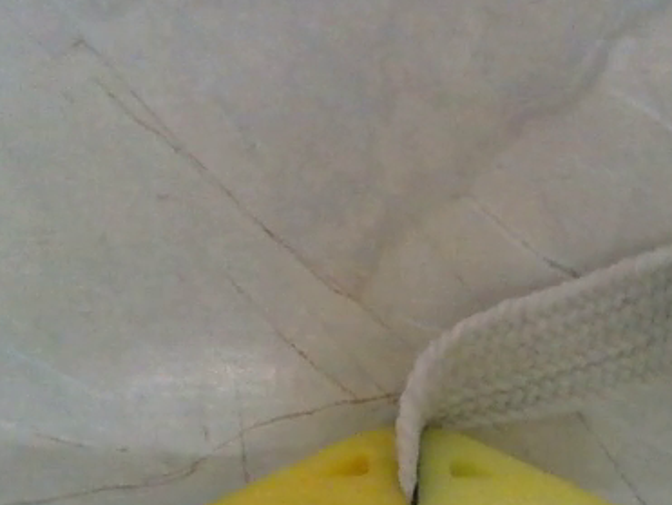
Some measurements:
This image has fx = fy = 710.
The point at <314, 498> appears at a camera distance of 75 mm.
The photo places the point at <245, 67> at a depth of 77 mm.
The camera sees the point at <363, 113> at a depth of 77 mm.
From the point at <245, 67> to the point at <363, 113> it is 14 mm.
From the lens, the point at <167, 335> is about 94 mm away.
The straight-line distance between the point at <435, 449> and the point at <314, 498> is 17 mm.
